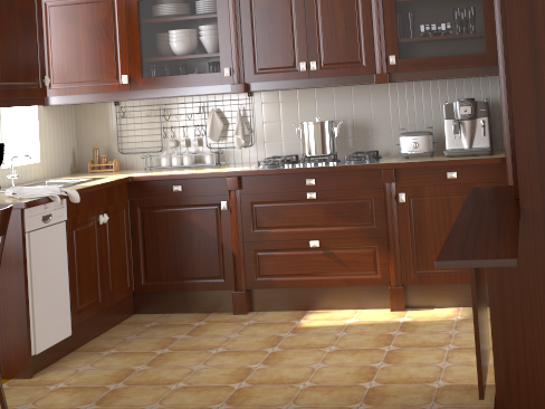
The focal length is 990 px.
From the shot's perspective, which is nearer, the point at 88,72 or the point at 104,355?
the point at 104,355

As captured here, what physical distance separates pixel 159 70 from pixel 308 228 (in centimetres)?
130

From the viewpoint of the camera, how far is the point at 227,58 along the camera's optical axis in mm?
5775

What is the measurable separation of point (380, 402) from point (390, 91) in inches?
98.4

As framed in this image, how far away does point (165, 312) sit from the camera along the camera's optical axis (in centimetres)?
596

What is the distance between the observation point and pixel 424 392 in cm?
409

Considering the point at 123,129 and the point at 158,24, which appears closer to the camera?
the point at 158,24

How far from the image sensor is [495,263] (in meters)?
2.40

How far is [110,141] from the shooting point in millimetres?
6518

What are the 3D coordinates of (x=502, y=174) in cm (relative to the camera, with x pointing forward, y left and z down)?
(535, -125, -16)

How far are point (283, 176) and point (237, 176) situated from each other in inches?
10.3

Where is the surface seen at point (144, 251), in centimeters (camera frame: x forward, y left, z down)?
(593, 74, 27)

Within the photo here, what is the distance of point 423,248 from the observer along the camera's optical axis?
5.51m

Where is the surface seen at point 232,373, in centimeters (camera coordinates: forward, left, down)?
(459, 17, 74)

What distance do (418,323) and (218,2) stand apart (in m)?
2.15

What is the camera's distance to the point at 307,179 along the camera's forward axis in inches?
221

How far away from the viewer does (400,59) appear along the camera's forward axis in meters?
5.52

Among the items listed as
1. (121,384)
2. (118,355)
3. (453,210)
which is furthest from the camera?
(453,210)

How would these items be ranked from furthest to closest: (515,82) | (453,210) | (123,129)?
(123,129) > (453,210) > (515,82)

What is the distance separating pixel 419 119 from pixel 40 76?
89.3 inches

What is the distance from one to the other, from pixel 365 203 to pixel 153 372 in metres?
1.55

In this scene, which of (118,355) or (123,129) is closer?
(118,355)

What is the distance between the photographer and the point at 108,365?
490 centimetres
